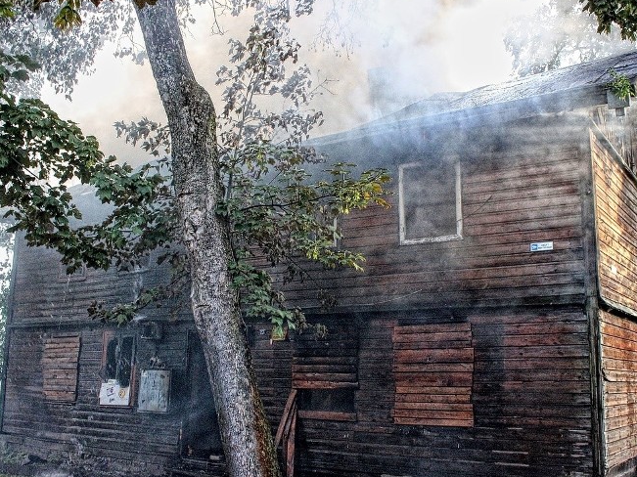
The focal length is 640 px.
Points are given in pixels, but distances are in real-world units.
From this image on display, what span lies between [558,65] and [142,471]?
74.4 ft

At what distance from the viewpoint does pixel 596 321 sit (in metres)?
8.93

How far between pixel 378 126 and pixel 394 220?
5.32 feet

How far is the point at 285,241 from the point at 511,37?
22255 millimetres

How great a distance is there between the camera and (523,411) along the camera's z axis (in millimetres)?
9265

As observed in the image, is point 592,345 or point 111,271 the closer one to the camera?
point 592,345

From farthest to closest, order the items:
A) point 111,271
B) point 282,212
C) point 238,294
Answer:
point 111,271 → point 282,212 → point 238,294

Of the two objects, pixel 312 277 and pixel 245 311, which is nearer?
pixel 245 311

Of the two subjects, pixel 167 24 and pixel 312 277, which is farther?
pixel 312 277

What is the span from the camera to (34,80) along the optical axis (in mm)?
24920

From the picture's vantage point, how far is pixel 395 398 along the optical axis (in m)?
10.3

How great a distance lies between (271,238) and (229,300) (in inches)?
77.4

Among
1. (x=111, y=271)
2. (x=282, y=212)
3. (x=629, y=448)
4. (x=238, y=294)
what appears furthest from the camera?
(x=111, y=271)

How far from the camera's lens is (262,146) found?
9.68m

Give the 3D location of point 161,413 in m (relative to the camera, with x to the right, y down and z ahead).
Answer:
(-3.27, 3.67, 13.45)

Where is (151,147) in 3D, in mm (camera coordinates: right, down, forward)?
(-2681, -1466, 10390)

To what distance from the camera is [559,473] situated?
8824mm

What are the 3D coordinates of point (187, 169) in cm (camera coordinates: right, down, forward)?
(-175, -92, 866)

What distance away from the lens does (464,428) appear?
31.8 feet

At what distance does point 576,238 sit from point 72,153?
7.14 meters

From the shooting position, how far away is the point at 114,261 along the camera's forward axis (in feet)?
50.7

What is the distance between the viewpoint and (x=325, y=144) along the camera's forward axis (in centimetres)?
1179

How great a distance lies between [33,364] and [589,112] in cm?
1421
